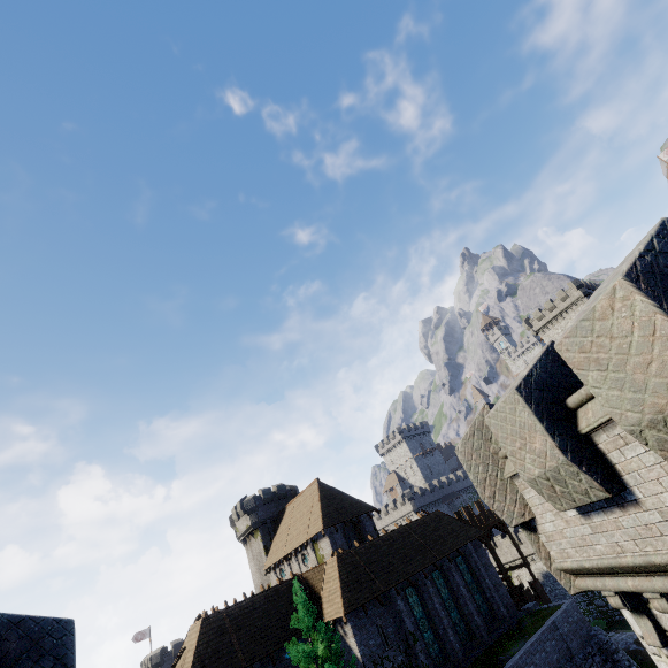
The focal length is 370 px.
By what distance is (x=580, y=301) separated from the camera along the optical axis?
198 ft

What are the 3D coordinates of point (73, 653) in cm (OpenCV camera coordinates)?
(-438, 538, 639)

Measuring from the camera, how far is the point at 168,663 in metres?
56.4

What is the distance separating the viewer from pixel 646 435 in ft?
12.6

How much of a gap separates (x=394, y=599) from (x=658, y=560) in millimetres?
25761

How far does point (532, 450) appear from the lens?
18.6ft

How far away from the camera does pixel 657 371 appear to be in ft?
11.4

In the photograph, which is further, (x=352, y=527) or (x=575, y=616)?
(x=352, y=527)

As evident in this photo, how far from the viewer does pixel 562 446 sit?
5149mm

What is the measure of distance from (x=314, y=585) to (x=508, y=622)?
50.3ft

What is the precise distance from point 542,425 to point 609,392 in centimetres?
146

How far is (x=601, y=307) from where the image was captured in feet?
12.5

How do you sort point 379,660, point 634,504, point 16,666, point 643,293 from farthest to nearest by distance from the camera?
point 379,660
point 16,666
point 634,504
point 643,293

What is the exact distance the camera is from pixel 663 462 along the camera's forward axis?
13.9 feet

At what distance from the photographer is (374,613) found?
24455mm

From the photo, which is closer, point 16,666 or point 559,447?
point 559,447

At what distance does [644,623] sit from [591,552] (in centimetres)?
132

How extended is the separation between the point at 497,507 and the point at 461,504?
82.7 meters

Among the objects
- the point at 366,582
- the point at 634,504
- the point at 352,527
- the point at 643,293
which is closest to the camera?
the point at 643,293

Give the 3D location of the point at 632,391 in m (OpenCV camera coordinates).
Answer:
(3.13, 0.60, 3.78)

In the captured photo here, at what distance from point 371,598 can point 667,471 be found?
25661 millimetres

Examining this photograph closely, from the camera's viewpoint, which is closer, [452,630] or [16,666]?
[16,666]

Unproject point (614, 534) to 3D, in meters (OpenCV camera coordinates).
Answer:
(4.11, 2.93, 5.32)
